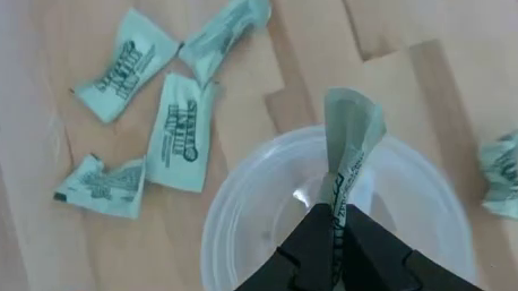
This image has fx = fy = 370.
(1) What is the true length of the pale green Stevia packet seen at (178, 156), not its size in pixels?
1) 6.0 cm
2) 10.5 cm
3) 3.4 cm
4) 1.9 cm
Solution: 1
(2) I'm wondering whether the pale green Stevia packet seen at (178, 156) is less wide than 7.3 cm.
1) No
2) Yes
Solution: 2
